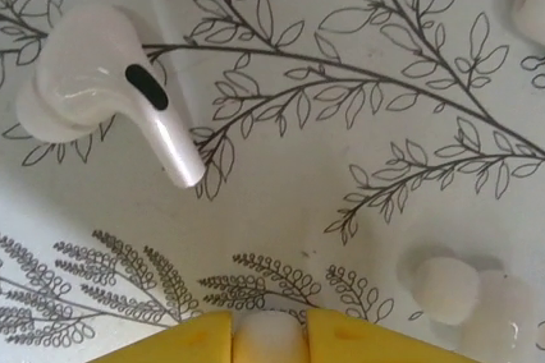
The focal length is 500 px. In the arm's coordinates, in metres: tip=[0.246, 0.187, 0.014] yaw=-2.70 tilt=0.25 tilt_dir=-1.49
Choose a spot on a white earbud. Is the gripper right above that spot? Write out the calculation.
White earbud: pixel (94, 74)
Where the gripper would land: (269, 335)
Error right in the image ≈ -0.025 m
Error up in the image ≈ 0.050 m
Image right, in the arm's axes = (cos(yaw), sin(yaw)) = (cos(-2.70), sin(-2.70)) = (-0.904, -0.427)
Image up, in the arm's axes = (-sin(yaw), cos(yaw)) = (0.427, -0.904)
Move = error right * image right + error up * image up = -0.025 * (-0.904, -0.427) + 0.050 * (0.427, -0.904) = (0.044, -0.035) m
New position = tip + move = (0.246, 0.187) + (0.044, -0.035) = (0.290, 0.152) m
Length of the move = sqrt(0.044^2 + (-0.035)^2) = 0.056 m
Lined up (within 0.02 m)? 0.056 >= 0.02, so no
